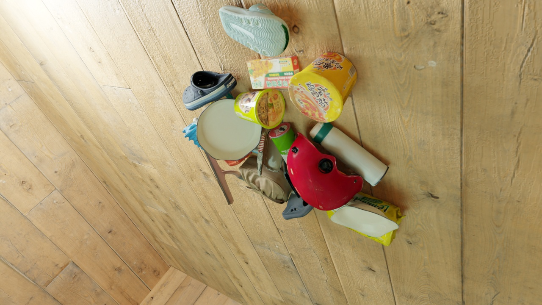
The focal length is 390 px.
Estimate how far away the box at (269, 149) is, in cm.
124.2
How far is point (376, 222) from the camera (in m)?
1.172
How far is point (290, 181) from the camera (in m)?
1.263
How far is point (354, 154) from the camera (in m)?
1.012
